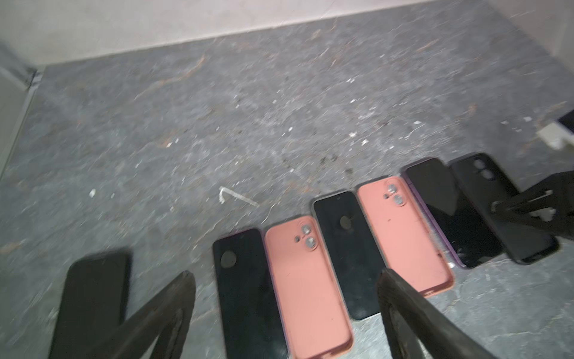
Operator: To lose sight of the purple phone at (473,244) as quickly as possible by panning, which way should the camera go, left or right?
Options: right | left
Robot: left
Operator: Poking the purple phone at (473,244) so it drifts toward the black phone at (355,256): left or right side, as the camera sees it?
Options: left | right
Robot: right
